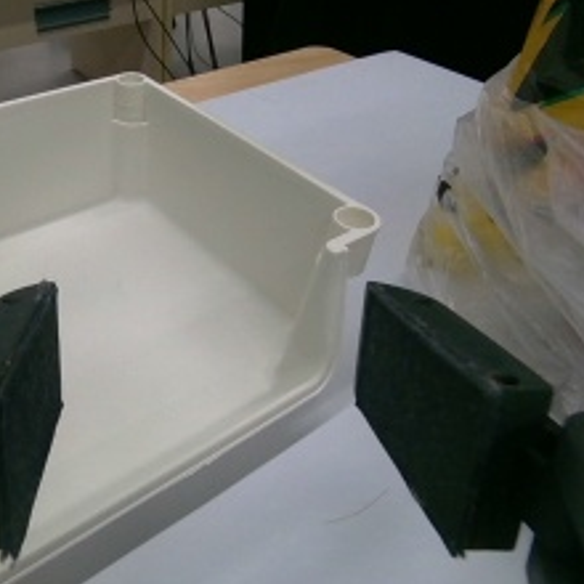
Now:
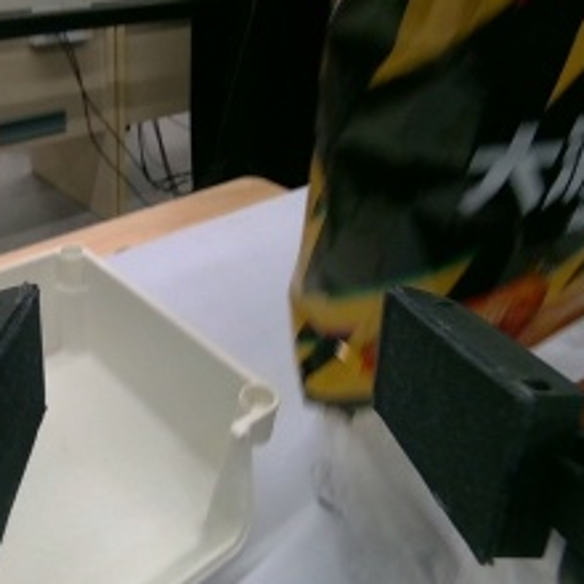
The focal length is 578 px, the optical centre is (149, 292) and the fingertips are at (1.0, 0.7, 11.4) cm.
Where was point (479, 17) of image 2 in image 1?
out of view
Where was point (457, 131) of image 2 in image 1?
out of view
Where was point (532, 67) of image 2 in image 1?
out of view
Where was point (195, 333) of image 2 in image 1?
[279, 158]
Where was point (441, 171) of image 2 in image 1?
out of view
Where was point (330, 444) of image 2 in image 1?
[427, 287]
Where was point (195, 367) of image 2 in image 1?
[274, 197]
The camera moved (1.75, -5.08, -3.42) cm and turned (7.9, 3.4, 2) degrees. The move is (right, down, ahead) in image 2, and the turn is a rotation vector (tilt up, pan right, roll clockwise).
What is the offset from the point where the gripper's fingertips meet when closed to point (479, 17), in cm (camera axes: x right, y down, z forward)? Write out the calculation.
Same point in image 1: out of view, so can't triangulate
Estimated depth: about 13.4 cm
Right of the camera = (x - centre x) * depth / focal length = (479 - 149) * 13.4 / 578 = 7.7 cm
Down from the camera = (y - centre y) * depth / focal length = (17 - 292) * 13.4 / 578 = -6.4 cm
Offset = (right, down, depth) - fingertips = (7.7, -6.4, 13.4) - (1.0, 0.7, 11.4) = (6.7, -7.1, 2.0) cm
Is that point where the fingertips would close? no
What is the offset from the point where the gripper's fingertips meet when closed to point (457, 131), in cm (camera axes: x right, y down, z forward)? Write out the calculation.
Same point in image 1: out of view, so can't triangulate
Estimated depth: about 14.6 cm
Right of the camera = (x - centre x) * depth / focal length = (457 - 149) * 14.6 / 578 = 7.8 cm
Down from the camera = (y - centre y) * depth / focal length = (131 - 292) * 14.6 / 578 = -4.1 cm
Offset = (right, down, depth) - fingertips = (7.8, -4.1, 14.6) - (1.0, 0.7, 11.4) = (6.8, -4.8, 3.2) cm
Is that point where the fingertips would close? no
